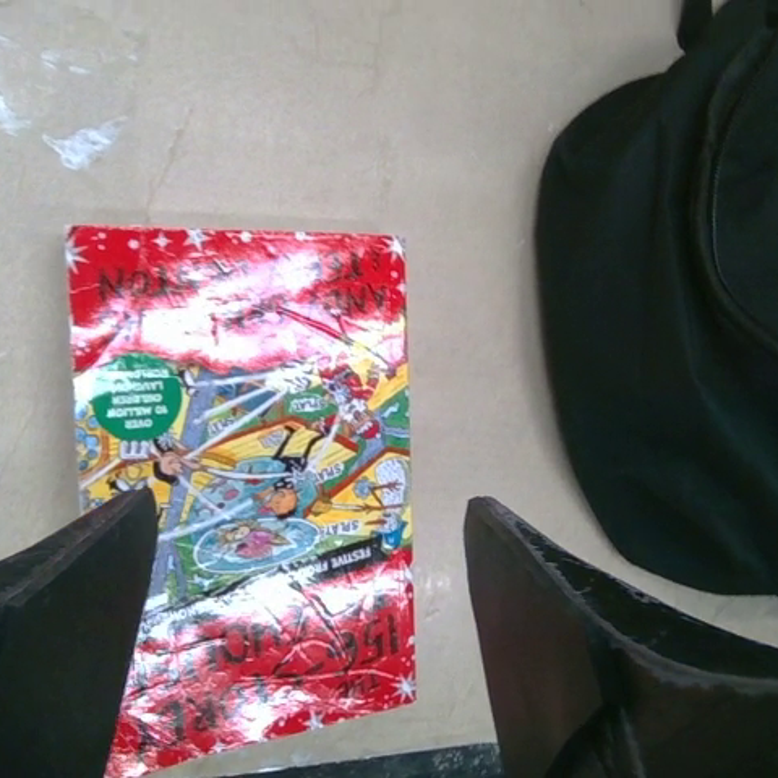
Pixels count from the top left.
Question: Distance the end effector must still advance to draw even with the book at (240, 470)?
Answer: 7.3 centimeters.

Question: Relative to the gripper, how far over to the left or right is the book at (240, 470)?
Answer: 3.2 centimeters to the left.

